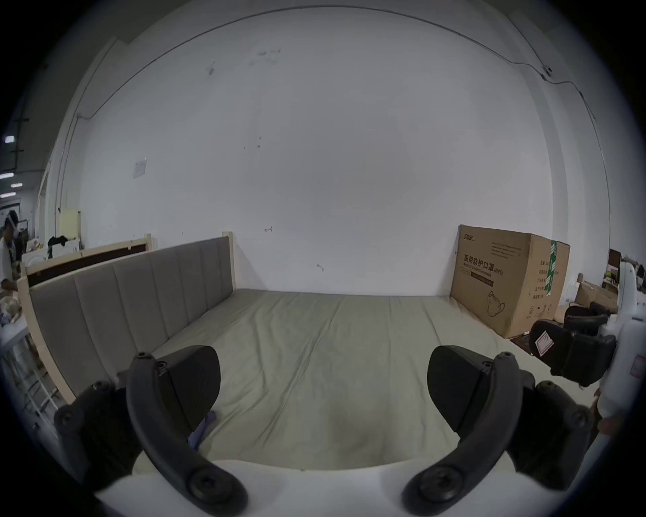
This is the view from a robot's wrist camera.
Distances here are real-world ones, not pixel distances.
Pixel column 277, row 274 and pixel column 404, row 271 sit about 81 centimeters from each other.
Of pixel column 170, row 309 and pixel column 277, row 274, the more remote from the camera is pixel column 277, row 274.
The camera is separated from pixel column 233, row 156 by 106 centimeters.
